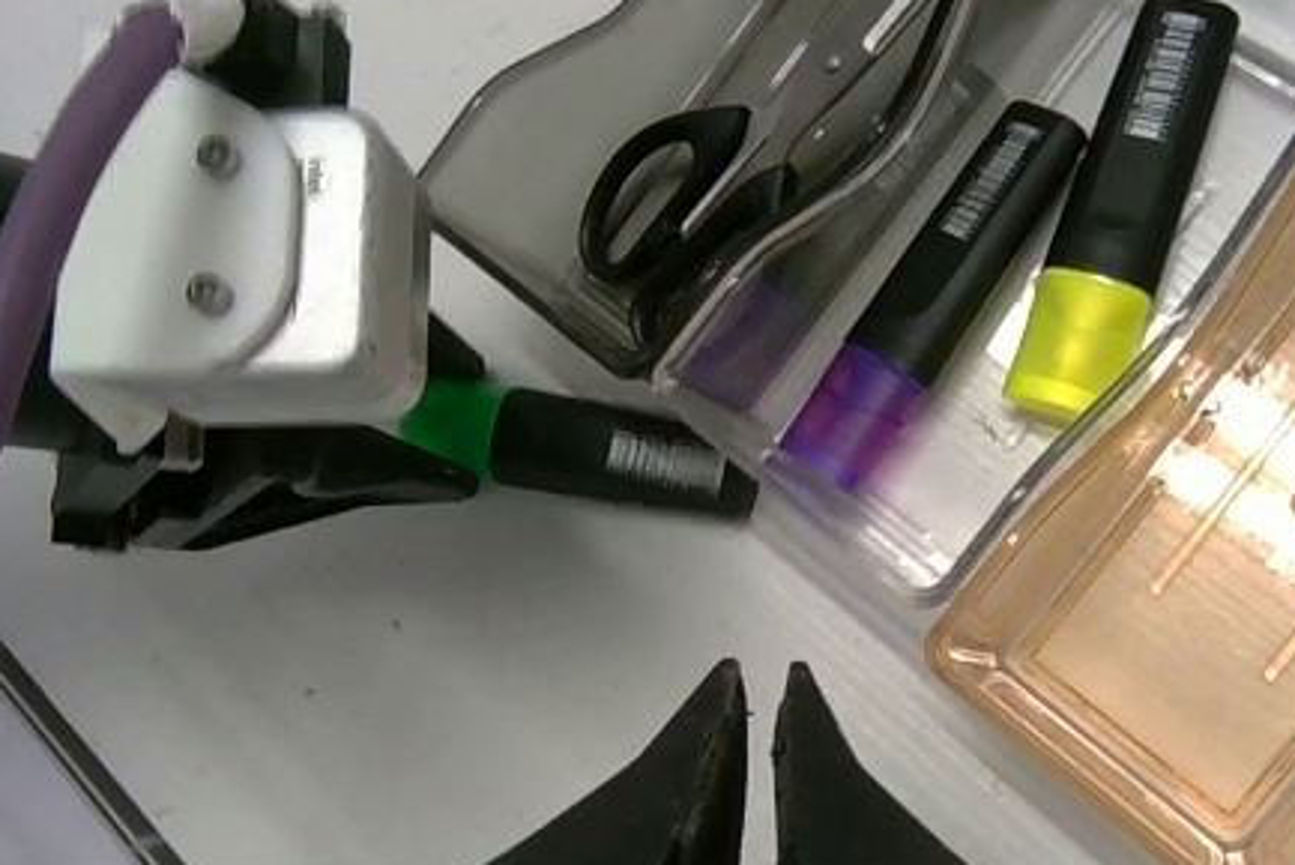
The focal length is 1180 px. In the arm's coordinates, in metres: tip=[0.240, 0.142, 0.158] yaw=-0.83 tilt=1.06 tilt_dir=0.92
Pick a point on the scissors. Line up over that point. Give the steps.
Scissors: at (740, 181)
Spot straight below the gripper: (960, 714)
Offset right in the image: about -0.052 m
Offset up in the image: about 0.134 m
Image right, in the arm's axes = (cos(yaw), sin(yaw)) = (cos(-0.83), sin(-0.83)) = (0.675, -0.738)
Image up, in the arm's axes = (-sin(yaw), cos(yaw)) = (0.738, 0.675)
Move = offset right * image right + offset up * image up = -0.052 * (0.675, -0.738) + 0.134 * (0.738, 0.675) = (0.064, 0.129) m
Target = tip + move = (0.240, 0.142) + (0.064, 0.129) = (0.304, 0.271) m
Distance to move = sqrt(0.064^2 + 0.129^2) = 0.144 m
Lined up already (within 0.02 m)? 0.144 >= 0.02, so no
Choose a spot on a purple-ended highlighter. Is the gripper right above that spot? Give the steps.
Purple-ended highlighter: at (967, 243)
Spot straight below the gripper: (960, 714)
Offset right in the image: about 0.006 m
Offset up in the image: about 0.111 m
Image right, in the arm's axes = (cos(yaw), sin(yaw)) = (cos(-0.83), sin(-0.83)) = (0.675, -0.738)
Image up, in the arm's axes = (-sin(yaw), cos(yaw)) = (0.738, 0.675)
Move = offset right * image right + offset up * image up = 0.006 * (0.675, -0.738) + 0.111 * (0.738, 0.675) = (0.086, 0.070) m
Target = tip + move = (0.240, 0.142) + (0.086, 0.070) = (0.326, 0.212) m
Distance to move = sqrt(0.086^2 + 0.070^2) = 0.111 m
Lined up (within 0.02 m)? 0.111 >= 0.02, so no
